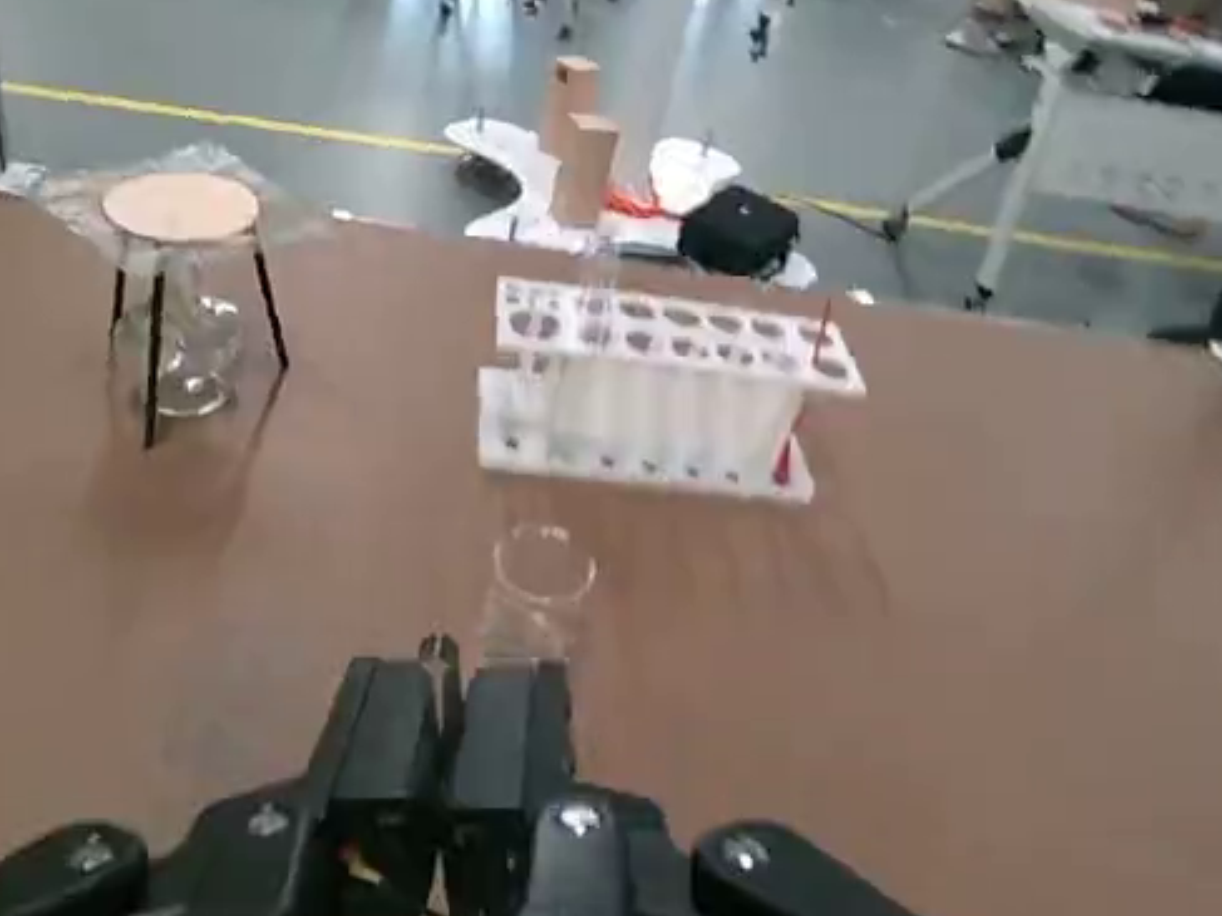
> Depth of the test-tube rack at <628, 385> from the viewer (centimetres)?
Around 57.9 cm.
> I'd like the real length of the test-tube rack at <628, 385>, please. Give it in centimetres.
close to 21.5 cm
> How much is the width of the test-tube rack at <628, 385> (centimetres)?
I'd say 11.8 cm.
